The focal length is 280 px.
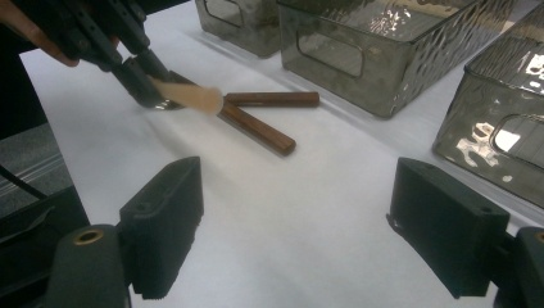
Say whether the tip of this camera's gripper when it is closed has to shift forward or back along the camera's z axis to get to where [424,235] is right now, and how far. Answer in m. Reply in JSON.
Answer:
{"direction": "back", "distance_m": 0.029}

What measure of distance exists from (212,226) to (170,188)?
0.133 metres

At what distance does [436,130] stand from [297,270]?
0.588ft

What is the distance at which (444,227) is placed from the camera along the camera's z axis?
0.075 m

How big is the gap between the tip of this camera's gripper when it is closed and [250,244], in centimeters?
9.8

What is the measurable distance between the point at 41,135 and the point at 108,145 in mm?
1379

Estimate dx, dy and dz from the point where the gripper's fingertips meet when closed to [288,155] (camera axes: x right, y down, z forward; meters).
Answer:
(0.006, -0.005, 0.131)

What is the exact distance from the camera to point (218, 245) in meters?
0.191

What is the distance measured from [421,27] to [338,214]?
1.080 feet

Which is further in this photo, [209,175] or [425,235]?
[209,175]

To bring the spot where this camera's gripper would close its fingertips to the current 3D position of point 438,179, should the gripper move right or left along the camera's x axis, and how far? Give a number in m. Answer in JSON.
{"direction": "right", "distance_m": 0.040}

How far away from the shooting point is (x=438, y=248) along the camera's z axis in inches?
3.09

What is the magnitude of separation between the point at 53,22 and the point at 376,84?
245 mm

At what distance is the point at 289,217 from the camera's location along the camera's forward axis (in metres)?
0.202

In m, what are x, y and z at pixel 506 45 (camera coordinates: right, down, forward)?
(0.188, -0.087, 0.222)

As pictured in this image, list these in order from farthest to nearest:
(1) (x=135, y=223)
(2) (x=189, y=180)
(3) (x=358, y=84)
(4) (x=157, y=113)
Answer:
1. (4) (x=157, y=113)
2. (3) (x=358, y=84)
3. (2) (x=189, y=180)
4. (1) (x=135, y=223)

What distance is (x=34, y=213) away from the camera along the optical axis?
14.99 inches

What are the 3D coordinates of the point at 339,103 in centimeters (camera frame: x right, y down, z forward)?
(7.0, -5.2, 28.8)

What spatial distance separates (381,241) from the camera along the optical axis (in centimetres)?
18.4

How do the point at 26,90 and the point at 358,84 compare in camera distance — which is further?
the point at 26,90

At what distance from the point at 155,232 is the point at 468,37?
349 millimetres

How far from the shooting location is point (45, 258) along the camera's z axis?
0.259 meters

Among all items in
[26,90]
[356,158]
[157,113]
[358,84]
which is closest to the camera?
[356,158]

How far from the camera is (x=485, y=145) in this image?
7.55 inches

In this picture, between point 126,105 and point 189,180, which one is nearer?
point 189,180

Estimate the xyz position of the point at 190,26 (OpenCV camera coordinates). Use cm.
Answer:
(-13.2, -20.9, 45.4)

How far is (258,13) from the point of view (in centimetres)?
31.9
